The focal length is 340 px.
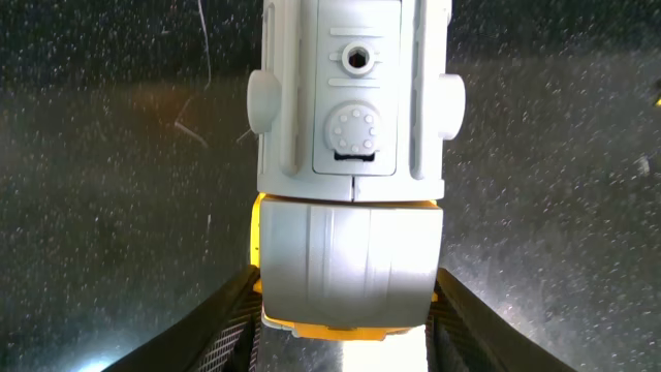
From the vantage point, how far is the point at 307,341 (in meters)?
0.182

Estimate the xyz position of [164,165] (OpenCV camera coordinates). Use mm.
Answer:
(-93, -12, 196)

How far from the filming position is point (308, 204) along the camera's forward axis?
76 millimetres

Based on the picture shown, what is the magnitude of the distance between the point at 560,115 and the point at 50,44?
1.053ft

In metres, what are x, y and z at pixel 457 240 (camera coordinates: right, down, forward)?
(0.077, 0.031, 0.193)

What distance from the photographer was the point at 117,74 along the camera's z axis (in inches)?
8.05

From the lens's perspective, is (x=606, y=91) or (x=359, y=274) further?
(x=606, y=91)

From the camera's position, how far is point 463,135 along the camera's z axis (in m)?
0.203

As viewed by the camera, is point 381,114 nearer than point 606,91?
Yes

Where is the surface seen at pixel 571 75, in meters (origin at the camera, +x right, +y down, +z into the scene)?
(0.158, -0.071, 0.211)

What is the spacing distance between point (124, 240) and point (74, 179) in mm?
47

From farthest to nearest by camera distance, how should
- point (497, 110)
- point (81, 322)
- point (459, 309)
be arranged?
1. point (497, 110)
2. point (81, 322)
3. point (459, 309)

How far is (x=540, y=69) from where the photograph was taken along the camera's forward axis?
8.32 inches

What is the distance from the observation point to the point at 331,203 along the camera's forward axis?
0.256 ft

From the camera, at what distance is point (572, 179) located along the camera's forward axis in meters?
0.200

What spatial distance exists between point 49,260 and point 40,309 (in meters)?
0.026

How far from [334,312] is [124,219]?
0.531ft

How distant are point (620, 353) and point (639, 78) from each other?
0.553 ft

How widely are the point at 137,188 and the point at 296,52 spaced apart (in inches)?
6.25

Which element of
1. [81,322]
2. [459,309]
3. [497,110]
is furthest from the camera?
[497,110]

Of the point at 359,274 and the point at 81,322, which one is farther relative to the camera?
the point at 81,322

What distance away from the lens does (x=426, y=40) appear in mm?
73

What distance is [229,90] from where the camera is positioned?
0.204 metres
